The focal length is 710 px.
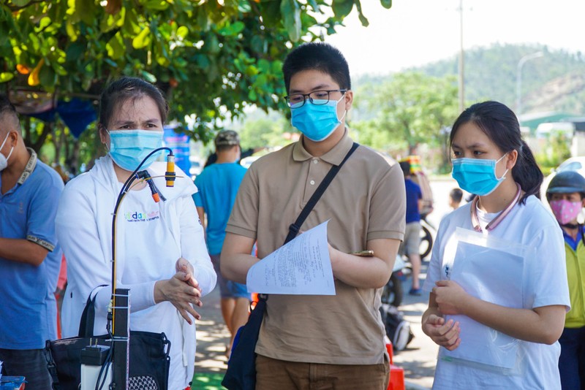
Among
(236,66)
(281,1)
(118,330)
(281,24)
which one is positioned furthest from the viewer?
(236,66)

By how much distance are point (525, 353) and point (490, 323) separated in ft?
0.63

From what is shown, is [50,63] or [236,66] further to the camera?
[236,66]

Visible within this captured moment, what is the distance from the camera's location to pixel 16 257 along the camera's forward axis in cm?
344

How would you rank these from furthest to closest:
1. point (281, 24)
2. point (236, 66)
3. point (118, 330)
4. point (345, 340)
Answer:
point (236, 66) → point (281, 24) → point (345, 340) → point (118, 330)

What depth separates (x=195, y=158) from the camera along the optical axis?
2144 inches

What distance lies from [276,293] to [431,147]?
2942 inches

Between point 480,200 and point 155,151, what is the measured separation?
130cm

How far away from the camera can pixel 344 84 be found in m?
2.87

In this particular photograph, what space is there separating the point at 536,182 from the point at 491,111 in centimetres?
34

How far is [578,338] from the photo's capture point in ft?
12.2

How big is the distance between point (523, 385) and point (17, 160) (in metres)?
2.62

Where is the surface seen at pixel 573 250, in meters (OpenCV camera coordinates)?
(1.53, 0.30, 3.85)

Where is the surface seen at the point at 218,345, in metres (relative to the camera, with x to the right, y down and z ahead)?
(-0.79, 1.60, 7.49)

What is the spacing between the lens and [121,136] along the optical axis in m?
2.69

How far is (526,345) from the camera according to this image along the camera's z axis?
2598 mm

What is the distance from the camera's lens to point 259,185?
2.81 metres

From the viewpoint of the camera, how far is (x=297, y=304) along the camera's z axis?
2.67m

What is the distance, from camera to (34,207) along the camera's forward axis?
3529mm

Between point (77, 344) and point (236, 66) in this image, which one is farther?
point (236, 66)

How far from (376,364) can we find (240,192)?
85 cm

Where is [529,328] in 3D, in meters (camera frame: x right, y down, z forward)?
(0.83, 0.47, 2.49)

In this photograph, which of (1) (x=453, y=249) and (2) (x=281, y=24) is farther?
(2) (x=281, y=24)
